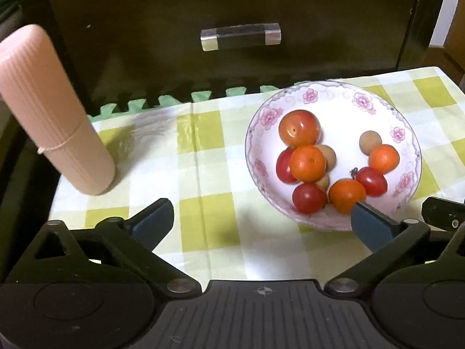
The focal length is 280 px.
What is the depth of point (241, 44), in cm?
29.8
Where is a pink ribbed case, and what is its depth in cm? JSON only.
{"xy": [50, 111], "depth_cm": 16.9}
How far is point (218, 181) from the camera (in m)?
0.281
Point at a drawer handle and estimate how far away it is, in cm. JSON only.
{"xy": [241, 36], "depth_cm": 29.0}
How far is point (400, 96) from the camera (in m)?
0.346
